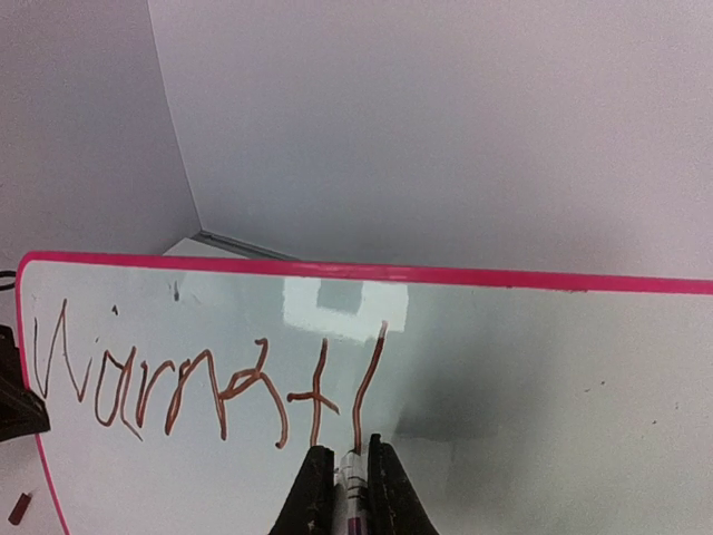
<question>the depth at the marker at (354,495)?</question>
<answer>7.5 cm</answer>
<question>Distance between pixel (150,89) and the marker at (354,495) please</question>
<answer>69.4 cm</answer>
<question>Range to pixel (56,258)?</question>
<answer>17.6 cm</answer>
